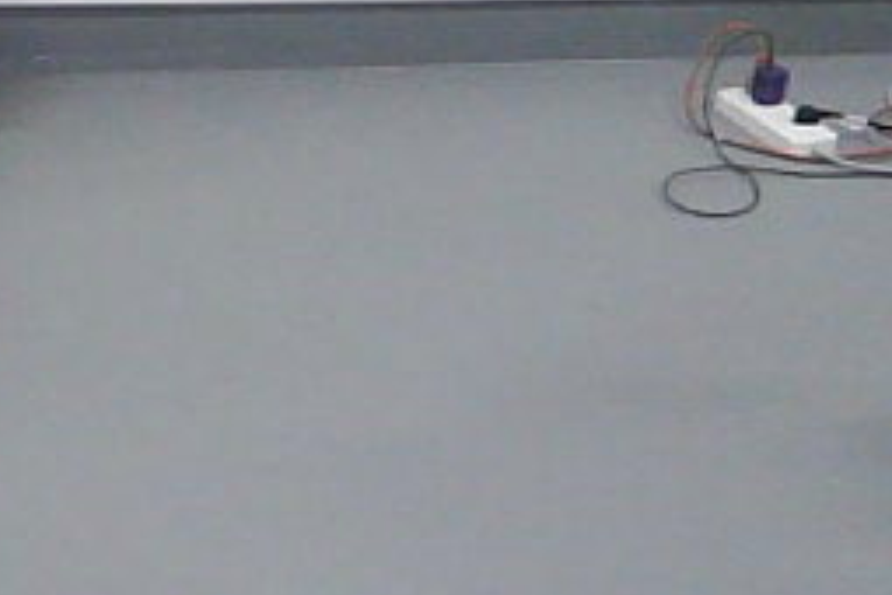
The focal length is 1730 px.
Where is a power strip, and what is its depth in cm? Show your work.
Position in the image: (750, 124)
Edge pixels: (711, 107), (835, 145)
Apparent size = sqrt((835 - 711)^2 + (145 - 107)^2) = 130 px
Actual size: about 19.5 cm
Depth = focal length * actual size / apparent size = 1730 * 19.5 / 130 = 259.5 cm
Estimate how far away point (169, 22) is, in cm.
273.2
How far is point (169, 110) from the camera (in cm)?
263.0
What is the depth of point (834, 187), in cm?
244.4
